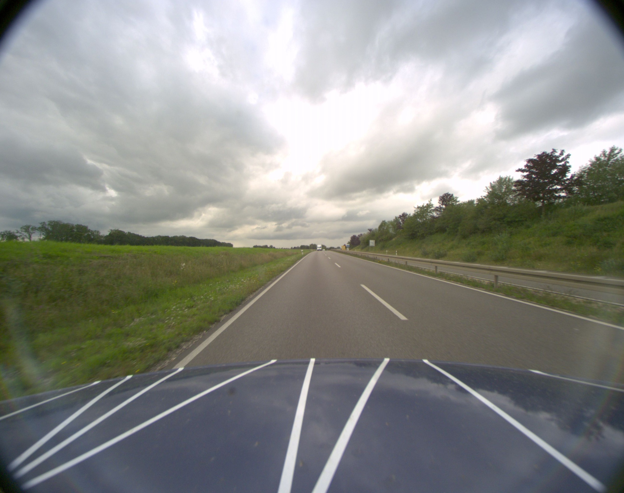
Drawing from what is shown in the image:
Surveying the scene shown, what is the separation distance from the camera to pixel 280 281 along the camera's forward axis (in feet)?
35.4

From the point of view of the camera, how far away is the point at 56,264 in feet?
21.9

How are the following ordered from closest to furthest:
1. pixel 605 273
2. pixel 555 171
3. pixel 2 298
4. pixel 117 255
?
pixel 2 298
pixel 117 255
pixel 605 273
pixel 555 171

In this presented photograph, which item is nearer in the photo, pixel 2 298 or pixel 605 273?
pixel 2 298

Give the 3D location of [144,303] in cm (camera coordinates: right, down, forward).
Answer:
(-535, 173, 693)

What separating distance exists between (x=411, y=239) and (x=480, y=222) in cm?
2102

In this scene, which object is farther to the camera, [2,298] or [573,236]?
[573,236]

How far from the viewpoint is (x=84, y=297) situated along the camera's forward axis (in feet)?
18.8

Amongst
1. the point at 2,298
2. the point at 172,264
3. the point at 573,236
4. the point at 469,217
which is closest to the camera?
the point at 2,298

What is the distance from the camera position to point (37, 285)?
5.45 metres

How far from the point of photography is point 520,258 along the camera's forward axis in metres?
20.7

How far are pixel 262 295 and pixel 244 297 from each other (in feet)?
2.44

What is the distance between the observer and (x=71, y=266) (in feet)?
22.6

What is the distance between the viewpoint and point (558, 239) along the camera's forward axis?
67.4 feet

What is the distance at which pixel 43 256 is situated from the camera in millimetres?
6628

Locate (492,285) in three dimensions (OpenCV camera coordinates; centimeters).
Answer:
(682, 140, 834)

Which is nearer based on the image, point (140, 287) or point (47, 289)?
point (47, 289)

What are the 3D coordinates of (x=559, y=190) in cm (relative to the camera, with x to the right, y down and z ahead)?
(2853, -675, 2541)

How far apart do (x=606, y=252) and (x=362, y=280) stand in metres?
19.5

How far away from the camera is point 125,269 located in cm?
816

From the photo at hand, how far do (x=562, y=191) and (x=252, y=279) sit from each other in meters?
35.7

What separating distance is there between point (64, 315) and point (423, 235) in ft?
177

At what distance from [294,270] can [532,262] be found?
2116 cm
